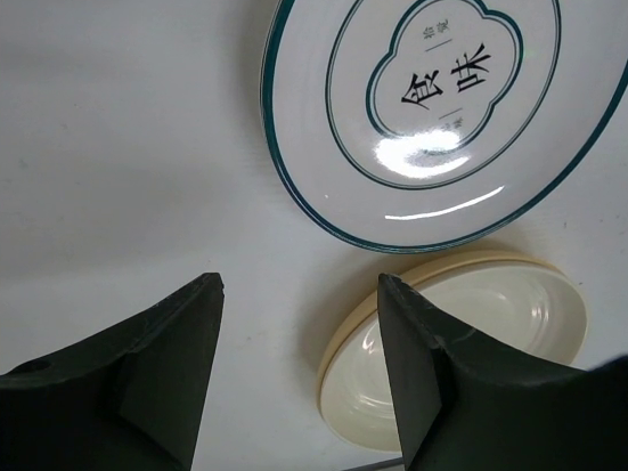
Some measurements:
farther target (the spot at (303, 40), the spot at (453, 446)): The spot at (303, 40)
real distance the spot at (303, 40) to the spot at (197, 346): 12.7 cm
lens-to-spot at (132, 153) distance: 20.0 cm
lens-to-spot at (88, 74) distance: 17.7 cm
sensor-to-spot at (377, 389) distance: 36.1 cm
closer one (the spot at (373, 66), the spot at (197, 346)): The spot at (197, 346)
